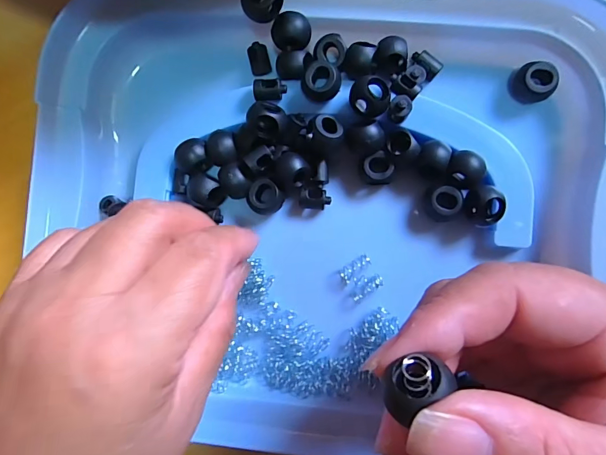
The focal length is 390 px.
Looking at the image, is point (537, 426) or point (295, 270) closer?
point (537, 426)

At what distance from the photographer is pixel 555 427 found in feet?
0.291

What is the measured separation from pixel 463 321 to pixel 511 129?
0.411 ft

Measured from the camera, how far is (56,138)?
0.184 meters

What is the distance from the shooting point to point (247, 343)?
0.193 metres

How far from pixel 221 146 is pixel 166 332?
0.093m

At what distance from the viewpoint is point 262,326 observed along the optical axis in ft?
0.635

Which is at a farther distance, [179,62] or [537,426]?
[179,62]

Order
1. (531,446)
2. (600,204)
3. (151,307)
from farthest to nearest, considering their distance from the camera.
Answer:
(600,204) → (151,307) → (531,446)

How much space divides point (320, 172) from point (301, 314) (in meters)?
0.069

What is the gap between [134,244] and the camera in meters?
0.132

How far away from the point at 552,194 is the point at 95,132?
0.714 ft

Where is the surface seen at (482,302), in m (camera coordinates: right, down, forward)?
(0.046, 0.019, 0.102)

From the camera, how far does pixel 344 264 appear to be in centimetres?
19.0

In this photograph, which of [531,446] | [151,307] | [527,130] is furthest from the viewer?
[527,130]

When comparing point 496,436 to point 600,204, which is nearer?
point 496,436

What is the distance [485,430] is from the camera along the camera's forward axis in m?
0.088

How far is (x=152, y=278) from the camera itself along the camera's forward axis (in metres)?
0.126

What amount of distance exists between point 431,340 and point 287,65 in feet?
0.456

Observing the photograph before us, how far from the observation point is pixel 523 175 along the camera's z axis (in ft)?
0.580

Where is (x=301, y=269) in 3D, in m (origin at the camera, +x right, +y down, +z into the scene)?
(-0.001, 0.020, 0.193)

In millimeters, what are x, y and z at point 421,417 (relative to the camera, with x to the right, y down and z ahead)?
(26, 41, 87)
